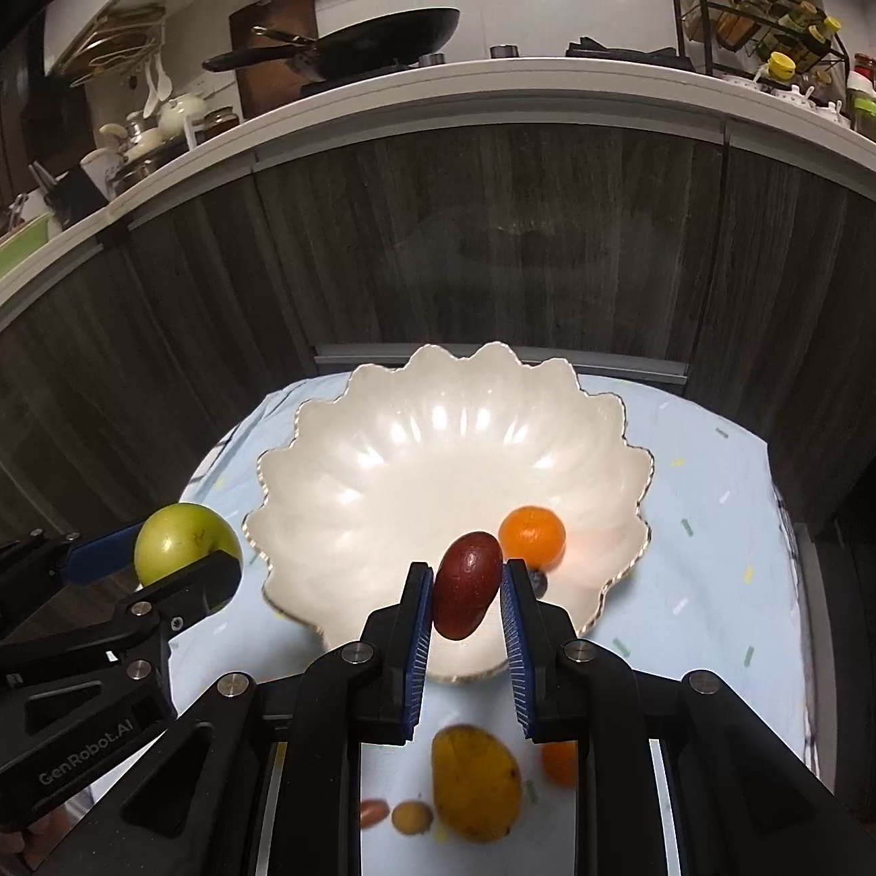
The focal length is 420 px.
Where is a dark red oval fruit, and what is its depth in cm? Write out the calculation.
Pixel: (468, 573)
Endpoints: (436, 577), (496, 593)
Span in the image = √((496 − 436)² + (593 − 577)²) = 62 px
Actual span ≈ 1.8 cm
Distance = focal length × actual span ÷ span in the image = 420 × 1.8 ÷ 62 = 12.2 cm
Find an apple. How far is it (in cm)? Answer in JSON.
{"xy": [180, 534], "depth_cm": 12.8}
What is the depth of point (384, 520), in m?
0.329
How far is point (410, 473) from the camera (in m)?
0.358
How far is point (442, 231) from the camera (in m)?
0.455
